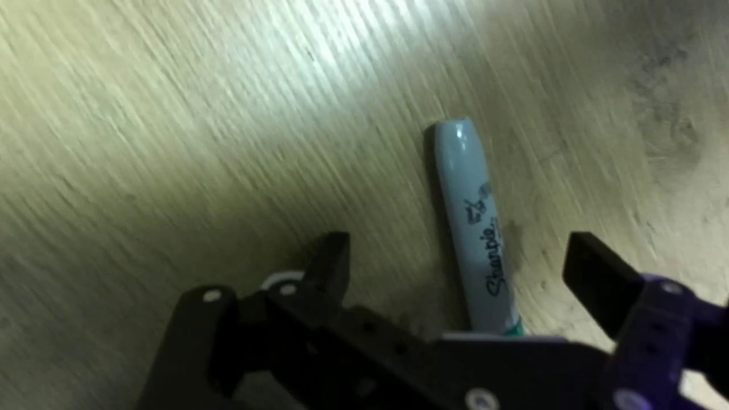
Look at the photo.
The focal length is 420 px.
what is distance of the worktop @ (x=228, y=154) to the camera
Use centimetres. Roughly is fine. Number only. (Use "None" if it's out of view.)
14

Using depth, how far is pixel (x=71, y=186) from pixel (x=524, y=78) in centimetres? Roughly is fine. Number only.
17

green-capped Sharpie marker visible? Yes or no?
Yes.

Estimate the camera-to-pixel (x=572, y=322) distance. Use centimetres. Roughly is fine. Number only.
20

